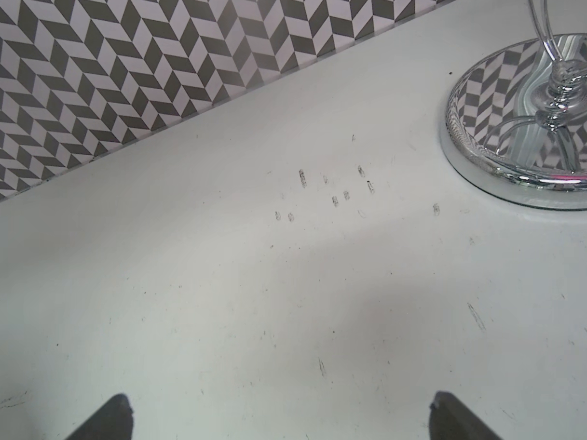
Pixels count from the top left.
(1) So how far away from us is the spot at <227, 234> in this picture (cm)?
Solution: The spot at <227, 234> sits about 30.1 cm away.
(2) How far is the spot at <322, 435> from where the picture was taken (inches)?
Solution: It's 7.7 in away.
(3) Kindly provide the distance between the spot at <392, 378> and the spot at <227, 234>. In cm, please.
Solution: Roughly 17.2 cm in a straight line.
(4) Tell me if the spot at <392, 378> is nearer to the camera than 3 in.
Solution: Nope.
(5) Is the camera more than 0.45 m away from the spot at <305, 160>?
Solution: Nope.
